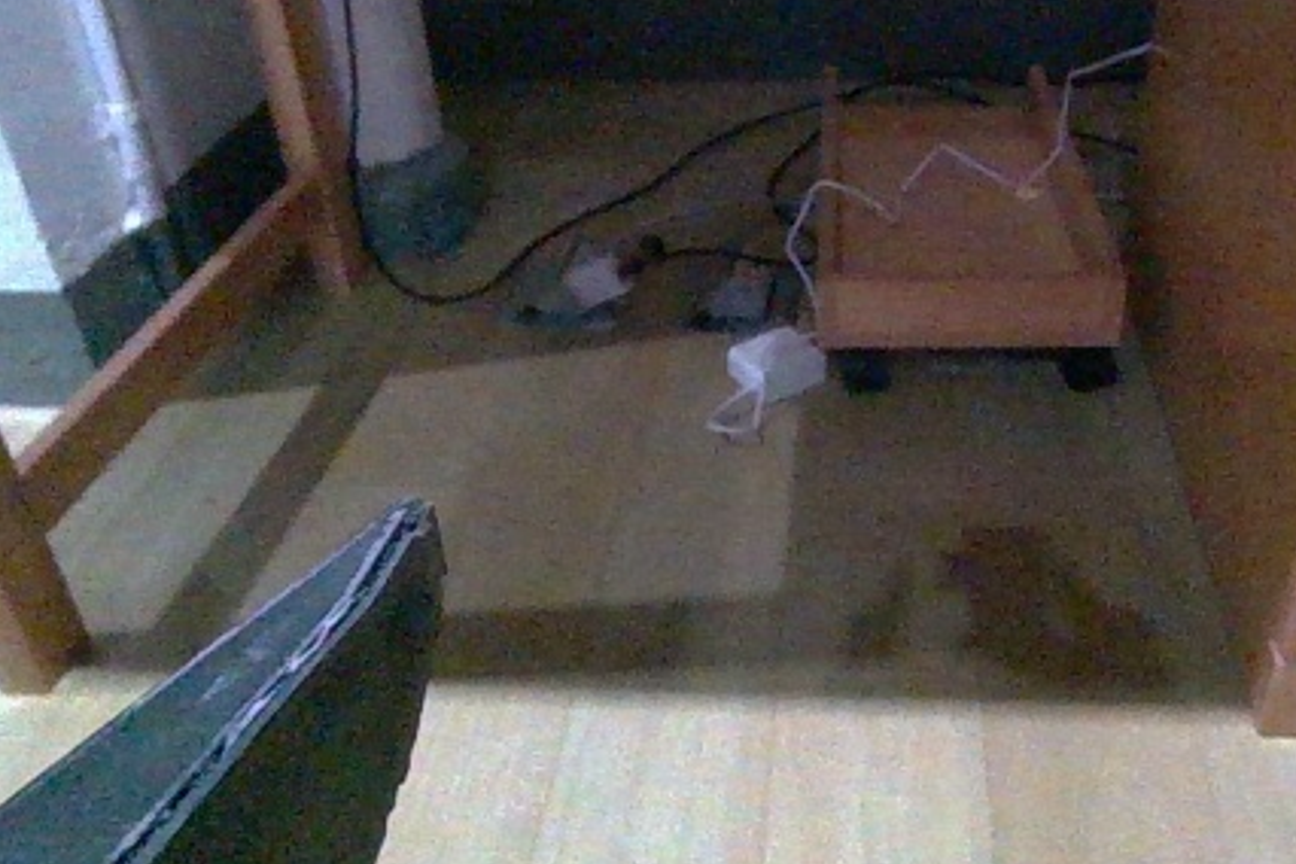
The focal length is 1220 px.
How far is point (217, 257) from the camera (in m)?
1.04
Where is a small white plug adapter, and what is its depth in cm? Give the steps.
Position in the image: (774, 366)
Opposite edges: (734, 382), (816, 349)
Apparent size = √((816 − 734)² + (382 − 349)²) = 88 px
Actual size ≈ 7.5 cm
Depth = focal length × actual size ÷ apparent size = 1220 × 7.5 ÷ 88 = 104.0 cm
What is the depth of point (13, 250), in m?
0.98
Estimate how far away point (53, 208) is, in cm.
98.5
